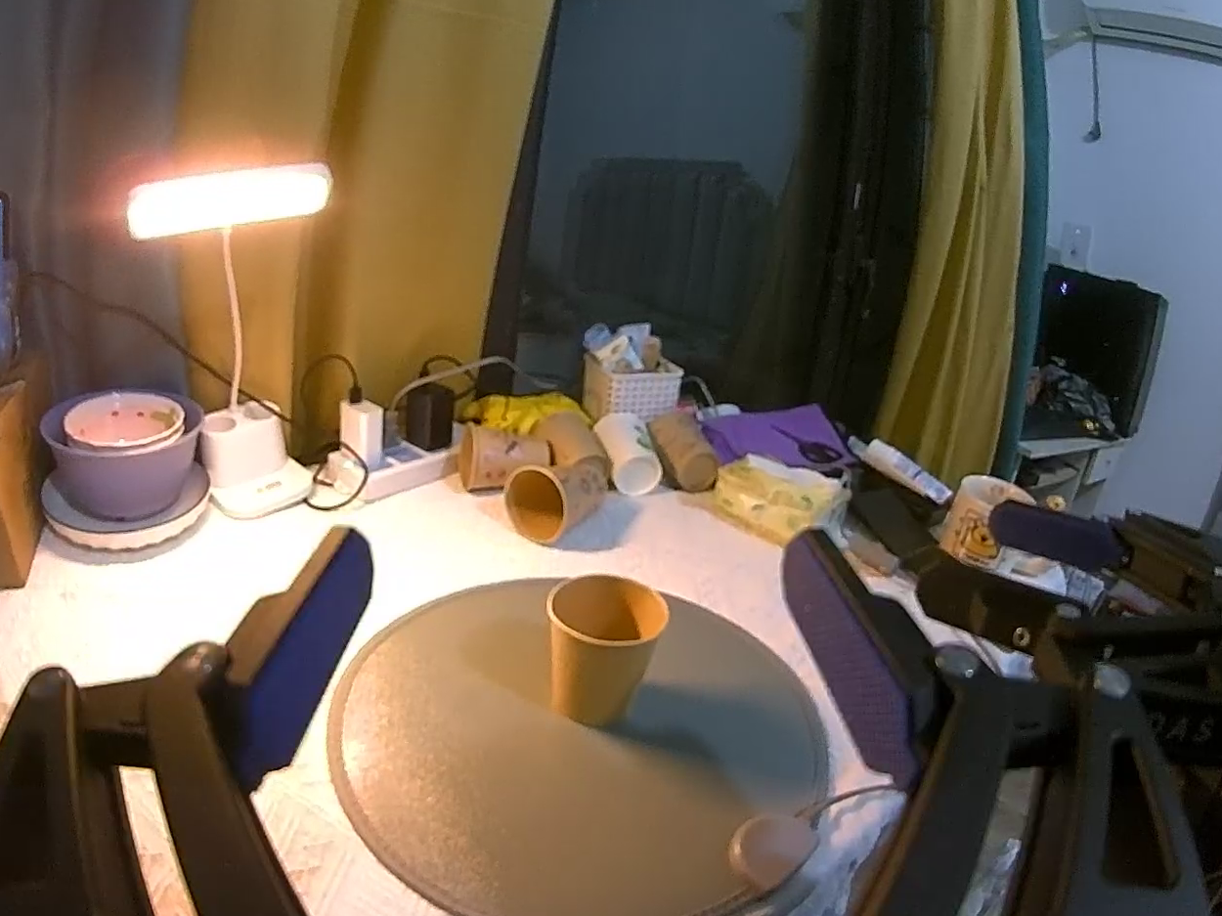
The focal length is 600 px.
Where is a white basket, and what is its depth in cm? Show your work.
Location: (606, 393)
Edge pixels: (583, 386), (679, 394)
Span in pixels = √((679 − 583)² + (394 − 386)²) = 96 px
True span ≈ 12.0 cm
Depth = focal length × true span / span in pixels = 600 × 12.0 / 96 = 75.0 cm
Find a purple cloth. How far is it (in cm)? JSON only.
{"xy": [797, 437], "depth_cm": 77.6}
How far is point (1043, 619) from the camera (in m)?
0.113
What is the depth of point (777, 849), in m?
0.228
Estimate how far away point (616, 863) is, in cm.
22.9
